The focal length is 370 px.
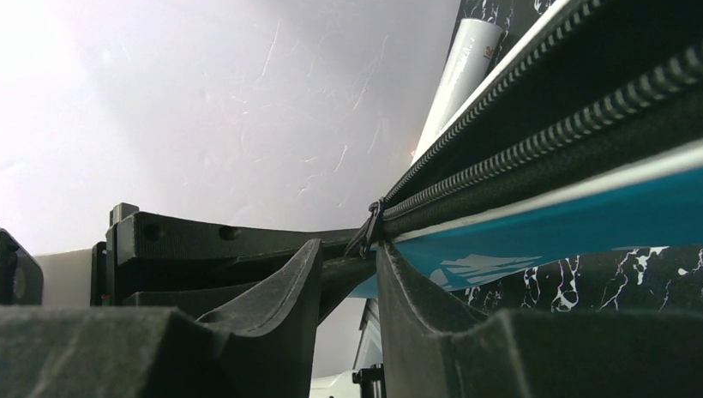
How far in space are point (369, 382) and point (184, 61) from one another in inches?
23.03

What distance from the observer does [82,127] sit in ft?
1.967

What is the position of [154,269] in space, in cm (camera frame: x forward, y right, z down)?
(15.4, -8.2, 3.0)

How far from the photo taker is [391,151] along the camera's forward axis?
2.578 ft

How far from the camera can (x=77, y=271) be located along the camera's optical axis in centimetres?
14.8

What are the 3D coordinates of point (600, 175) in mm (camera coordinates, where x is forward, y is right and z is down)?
(79, 54, -5)

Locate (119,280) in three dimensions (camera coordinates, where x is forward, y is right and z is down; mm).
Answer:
(148, -93, 33)

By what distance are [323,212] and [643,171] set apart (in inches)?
27.38

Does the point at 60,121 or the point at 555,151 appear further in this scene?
the point at 60,121

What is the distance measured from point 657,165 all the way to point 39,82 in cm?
76.1

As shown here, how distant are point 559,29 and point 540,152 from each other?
0.088ft

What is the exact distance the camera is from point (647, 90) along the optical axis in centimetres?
6.2

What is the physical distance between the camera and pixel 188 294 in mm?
150

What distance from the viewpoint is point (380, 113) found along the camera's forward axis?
76.4 cm

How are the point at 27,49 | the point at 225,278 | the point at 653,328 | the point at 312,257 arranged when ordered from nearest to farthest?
the point at 653,328 < the point at 312,257 < the point at 225,278 < the point at 27,49

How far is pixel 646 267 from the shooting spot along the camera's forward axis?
32.9 centimetres

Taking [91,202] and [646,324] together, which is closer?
[646,324]

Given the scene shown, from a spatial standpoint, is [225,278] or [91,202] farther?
[91,202]

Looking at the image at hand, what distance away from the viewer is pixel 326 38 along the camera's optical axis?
70.4cm

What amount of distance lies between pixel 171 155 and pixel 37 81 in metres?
0.216

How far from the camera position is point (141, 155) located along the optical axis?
2.078 feet

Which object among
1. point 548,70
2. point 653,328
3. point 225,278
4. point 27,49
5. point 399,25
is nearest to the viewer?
point 653,328

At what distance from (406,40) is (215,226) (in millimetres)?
698
